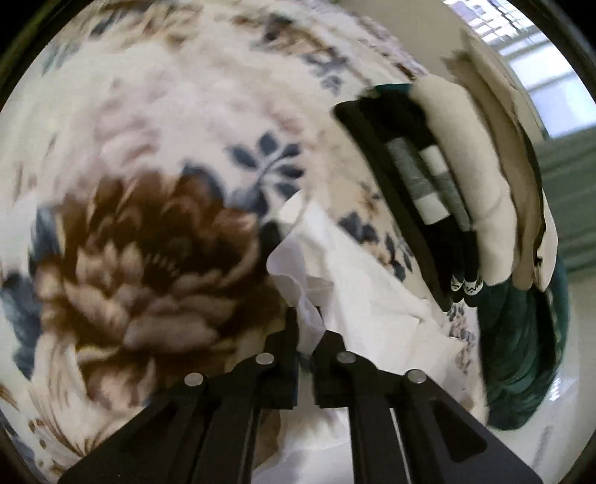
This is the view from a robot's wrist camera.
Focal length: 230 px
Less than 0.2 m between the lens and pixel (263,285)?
yes
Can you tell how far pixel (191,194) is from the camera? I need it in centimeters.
around 13.8 cm
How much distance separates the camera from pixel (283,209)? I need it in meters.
around 0.178 m
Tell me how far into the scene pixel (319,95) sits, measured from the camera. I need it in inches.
around 9.2 in
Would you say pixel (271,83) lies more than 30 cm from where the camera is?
no
